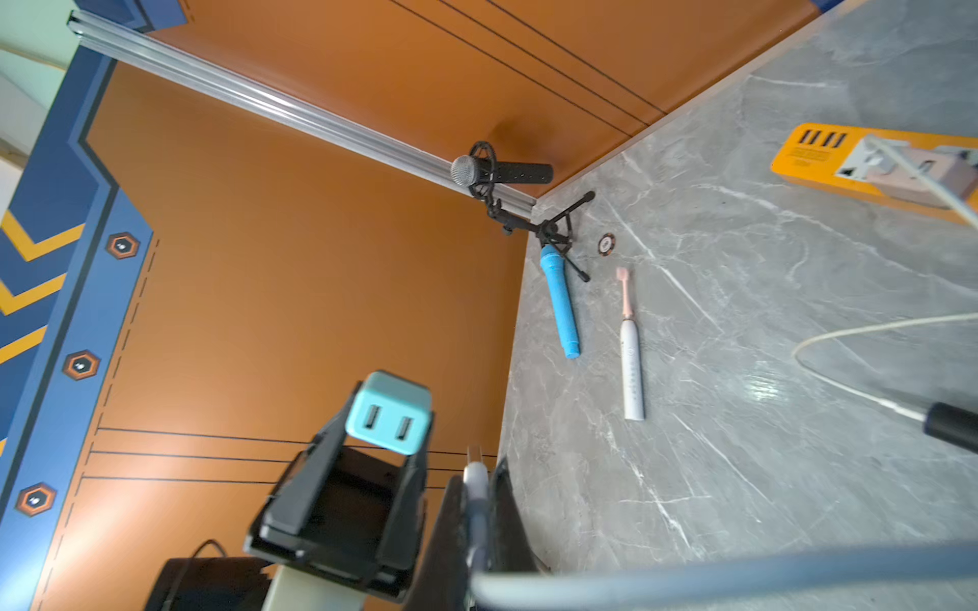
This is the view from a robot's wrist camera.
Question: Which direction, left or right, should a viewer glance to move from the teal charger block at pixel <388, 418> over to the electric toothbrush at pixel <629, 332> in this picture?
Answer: right

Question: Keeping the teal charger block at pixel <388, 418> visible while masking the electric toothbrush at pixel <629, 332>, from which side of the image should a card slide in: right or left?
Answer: right

